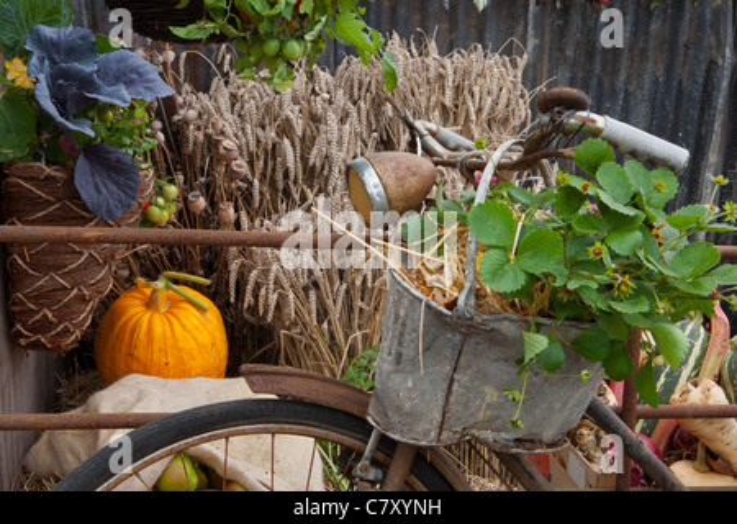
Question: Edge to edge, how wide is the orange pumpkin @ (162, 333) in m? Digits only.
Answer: 0.22

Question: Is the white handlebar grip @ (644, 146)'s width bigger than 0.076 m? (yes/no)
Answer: No.

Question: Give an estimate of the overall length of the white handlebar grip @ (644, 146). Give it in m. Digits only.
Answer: 0.11

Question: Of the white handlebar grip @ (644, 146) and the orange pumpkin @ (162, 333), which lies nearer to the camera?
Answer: white handlebar grip

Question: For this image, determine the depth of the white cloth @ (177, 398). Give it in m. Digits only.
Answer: 2.02

